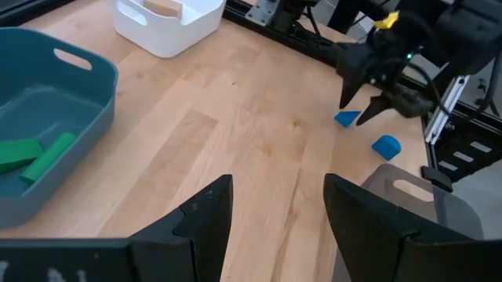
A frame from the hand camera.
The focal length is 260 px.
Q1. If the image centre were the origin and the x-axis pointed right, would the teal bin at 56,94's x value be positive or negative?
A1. negative

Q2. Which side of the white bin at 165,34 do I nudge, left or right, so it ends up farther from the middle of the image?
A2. right

